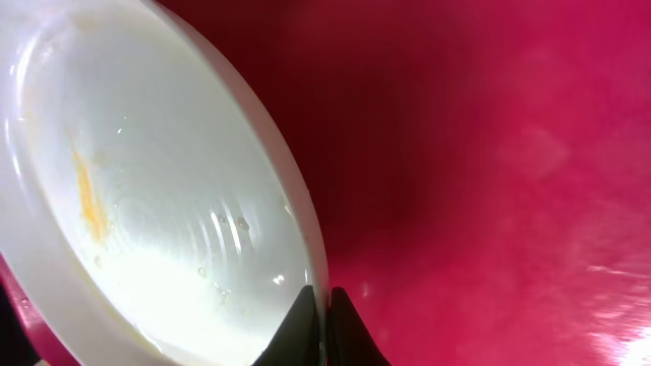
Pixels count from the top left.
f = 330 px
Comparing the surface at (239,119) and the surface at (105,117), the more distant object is the surface at (105,117).
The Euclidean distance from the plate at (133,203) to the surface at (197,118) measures 5.4 cm.
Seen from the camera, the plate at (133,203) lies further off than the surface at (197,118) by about 2.7 cm.
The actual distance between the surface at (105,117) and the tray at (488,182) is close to 13.4 cm.
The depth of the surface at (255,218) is 10.9 cm.
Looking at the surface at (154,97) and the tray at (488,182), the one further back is the surface at (154,97).
